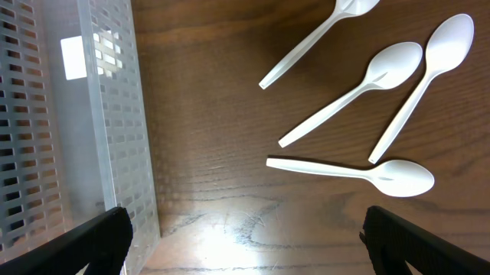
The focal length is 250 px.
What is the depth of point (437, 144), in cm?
24.5
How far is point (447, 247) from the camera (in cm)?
6.2
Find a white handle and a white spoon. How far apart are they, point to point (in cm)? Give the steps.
White handle: pixel (403, 114), depth ≈ 24.4 cm
White spoon: pixel (346, 11), depth ≈ 24.4 cm
Difference in the image plane ≈ 11.7 cm
Depth difference = 24.4 - 24.4 = 0.0 cm
Straight-line distance = √(difference in the image plane² + depth difference²) = √(11.7² + 0.0²) = 11.7 cm
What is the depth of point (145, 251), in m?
0.235
